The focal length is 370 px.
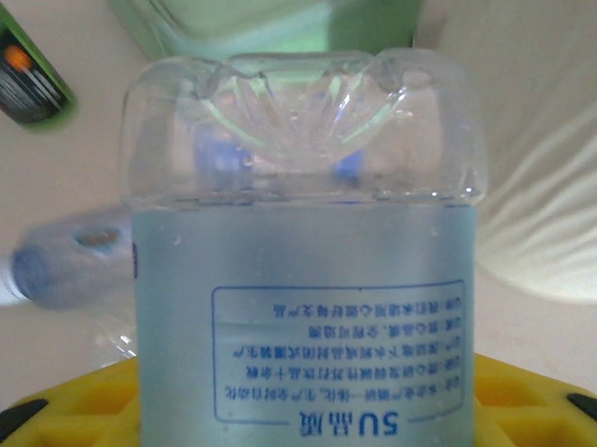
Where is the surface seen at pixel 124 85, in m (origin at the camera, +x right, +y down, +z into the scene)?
(-0.149, -0.118, 0.312)

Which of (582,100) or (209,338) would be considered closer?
(209,338)

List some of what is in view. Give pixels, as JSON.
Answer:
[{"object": "clear plastic bottle", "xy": [298, 280]}]

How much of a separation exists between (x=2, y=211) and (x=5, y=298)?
3.42 inches

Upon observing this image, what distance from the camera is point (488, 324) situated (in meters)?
0.241

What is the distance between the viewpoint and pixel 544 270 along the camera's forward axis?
0.689 feet

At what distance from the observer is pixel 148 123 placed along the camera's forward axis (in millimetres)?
84

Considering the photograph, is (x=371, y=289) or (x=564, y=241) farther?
(x=564, y=241)

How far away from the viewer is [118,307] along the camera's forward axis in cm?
24.2

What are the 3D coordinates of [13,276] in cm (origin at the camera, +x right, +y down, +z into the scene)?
(-16.5, 3.1, 21.0)

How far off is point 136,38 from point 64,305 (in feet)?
0.750

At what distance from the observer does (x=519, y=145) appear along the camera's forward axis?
16.0cm

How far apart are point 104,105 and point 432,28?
0.296m

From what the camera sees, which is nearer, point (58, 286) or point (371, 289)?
point (371, 289)

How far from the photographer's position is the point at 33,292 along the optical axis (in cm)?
21.6

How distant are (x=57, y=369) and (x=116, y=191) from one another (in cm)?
12.5

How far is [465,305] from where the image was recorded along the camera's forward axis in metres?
0.056

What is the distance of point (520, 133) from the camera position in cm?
15.6
